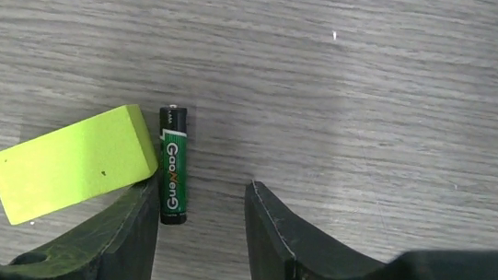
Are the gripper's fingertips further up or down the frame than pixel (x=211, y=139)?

Down

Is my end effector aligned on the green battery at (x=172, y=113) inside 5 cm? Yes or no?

Yes

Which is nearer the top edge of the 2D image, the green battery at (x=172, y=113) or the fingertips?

The green battery at (x=172, y=113)

